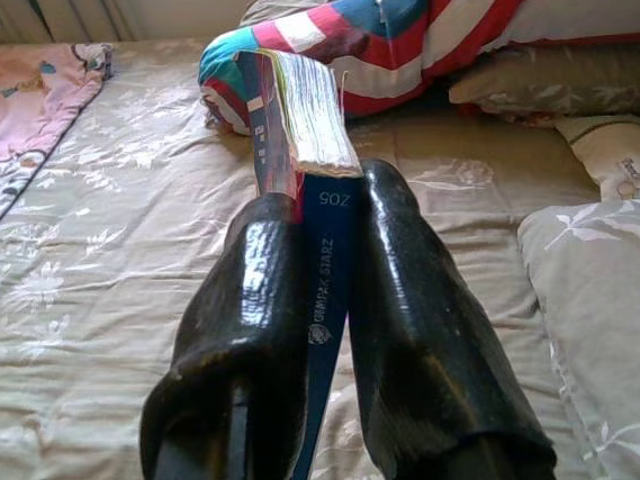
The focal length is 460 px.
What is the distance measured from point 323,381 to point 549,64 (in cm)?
78.3

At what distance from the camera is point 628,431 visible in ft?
1.217

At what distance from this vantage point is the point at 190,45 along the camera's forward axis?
1.221 m

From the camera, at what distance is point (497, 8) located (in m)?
0.657

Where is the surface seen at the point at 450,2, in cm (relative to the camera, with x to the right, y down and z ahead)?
(19.6, -35.9, 67.7)

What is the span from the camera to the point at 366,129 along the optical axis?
833mm

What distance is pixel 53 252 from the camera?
65.4cm

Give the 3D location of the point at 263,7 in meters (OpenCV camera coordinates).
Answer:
(-0.128, -0.524, 0.997)

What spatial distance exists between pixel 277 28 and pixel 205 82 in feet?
0.525

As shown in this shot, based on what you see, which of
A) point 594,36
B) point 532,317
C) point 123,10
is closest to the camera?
point 532,317

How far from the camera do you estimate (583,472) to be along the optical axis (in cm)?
39.9

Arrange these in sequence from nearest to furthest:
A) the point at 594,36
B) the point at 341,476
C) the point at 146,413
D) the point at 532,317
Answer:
the point at 146,413
the point at 341,476
the point at 532,317
the point at 594,36

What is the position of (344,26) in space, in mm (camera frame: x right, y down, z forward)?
(40, -359, 748)

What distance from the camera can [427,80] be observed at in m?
0.781

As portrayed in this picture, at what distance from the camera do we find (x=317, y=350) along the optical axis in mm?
91

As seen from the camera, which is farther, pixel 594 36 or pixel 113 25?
pixel 113 25

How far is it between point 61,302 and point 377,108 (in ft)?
1.943

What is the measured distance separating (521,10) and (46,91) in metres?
0.981

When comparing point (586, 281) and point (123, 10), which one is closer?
point (586, 281)

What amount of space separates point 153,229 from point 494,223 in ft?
1.651

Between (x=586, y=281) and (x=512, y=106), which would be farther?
(x=512, y=106)

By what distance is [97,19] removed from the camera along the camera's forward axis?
4.111 ft

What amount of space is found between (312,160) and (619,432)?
426mm
